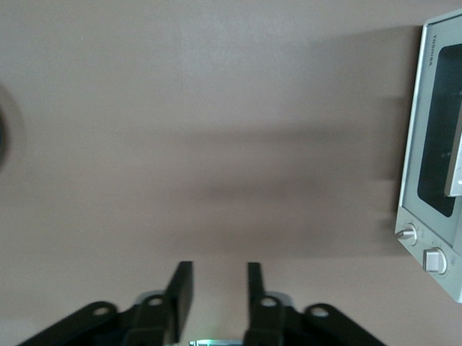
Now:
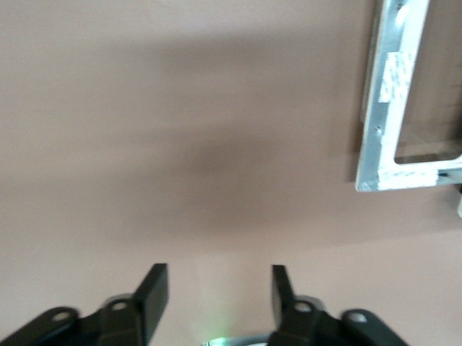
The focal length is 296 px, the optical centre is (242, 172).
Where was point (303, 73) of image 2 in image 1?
[274, 123]
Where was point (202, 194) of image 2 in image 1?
[203, 201]
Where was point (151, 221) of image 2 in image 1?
[165, 218]
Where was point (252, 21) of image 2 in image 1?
[242, 89]
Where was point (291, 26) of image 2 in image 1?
[266, 94]
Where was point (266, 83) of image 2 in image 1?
[250, 127]
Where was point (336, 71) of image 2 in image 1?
[295, 123]
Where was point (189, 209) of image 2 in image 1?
[192, 212]
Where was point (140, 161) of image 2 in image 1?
[164, 172]
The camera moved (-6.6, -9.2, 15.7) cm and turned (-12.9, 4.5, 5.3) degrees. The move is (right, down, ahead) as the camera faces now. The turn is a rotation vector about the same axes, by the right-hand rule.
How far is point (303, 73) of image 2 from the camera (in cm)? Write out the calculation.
In image 1: (274, 123)
Lens distortion: small
Corrected for the turn = (274, 123) rotated by (12.9, -4.5, -5.3) degrees = (244, 49)
Parallax in x = 244 - 303 = -59 px
Pixels from centre = 244 - 242 = 2 px
Depth = (focal length × move right - pixels from centre × move ahead) / parallax = (296 × (-6.6) - 2 × 15.7) / (-59) = (-1953.6 - 31.4) / (-59) = -1985 / (-59) = 33.6 cm
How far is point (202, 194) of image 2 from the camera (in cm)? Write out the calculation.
In image 1: (203, 201)
Lens distortion: small
Corrected for the turn = (203, 201) rotated by (12.9, -4.5, -5.3) degrees = (179, 139)
Parallax in y = 139 - 194 = -55 px
Pixels from centre = 139 - 172 = -33 px
Depth = (focal length × move down - pixels from centre × move ahead) / parallax = (296 × (-9.2) - (-33) × 15.7) / (-55) = (-2723.2 - (-518.1)) / (-55) = -2205.1 / (-55) = 40.1 cm
